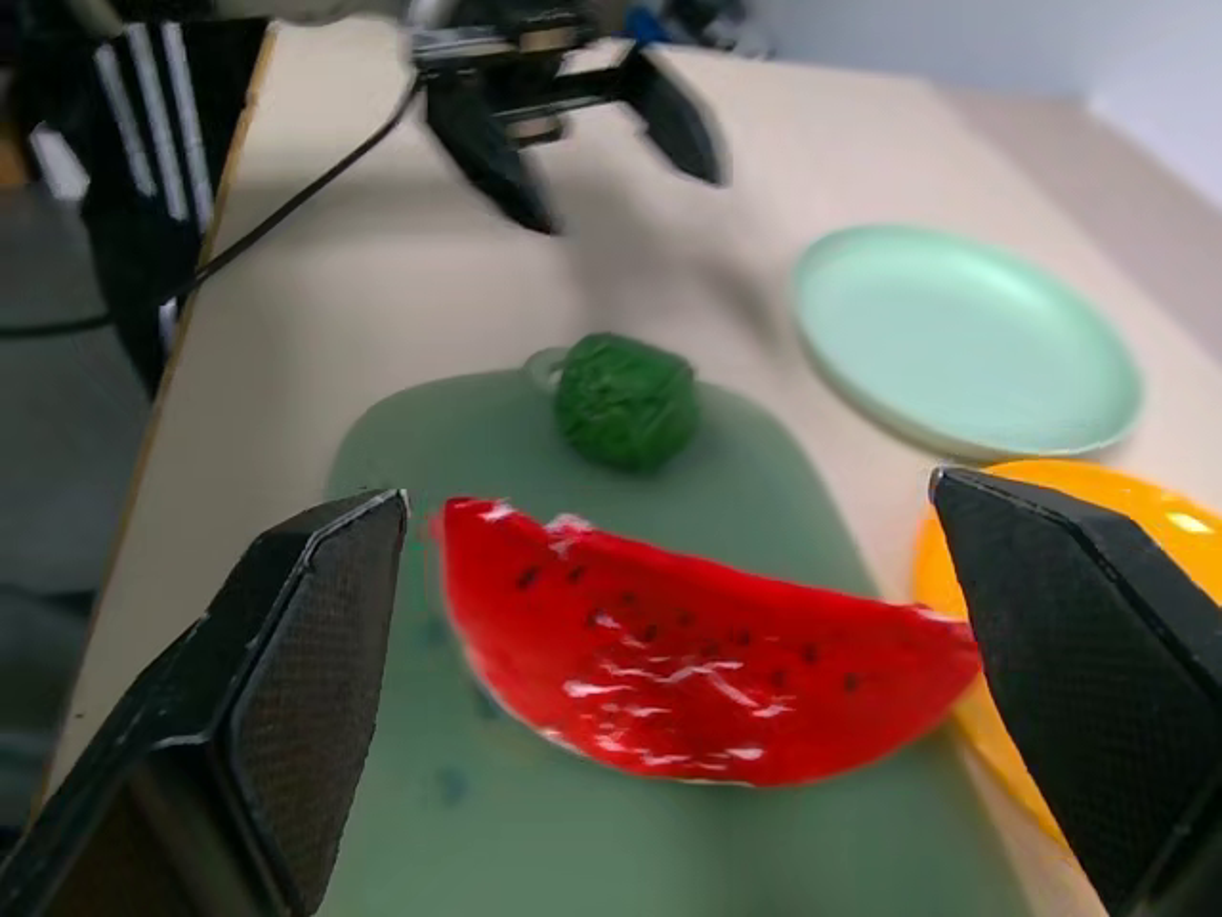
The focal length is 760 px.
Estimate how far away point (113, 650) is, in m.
0.243
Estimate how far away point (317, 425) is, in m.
0.317
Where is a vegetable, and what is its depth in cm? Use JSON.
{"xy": [625, 398], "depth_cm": 28.7}
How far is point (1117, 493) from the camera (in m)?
0.346
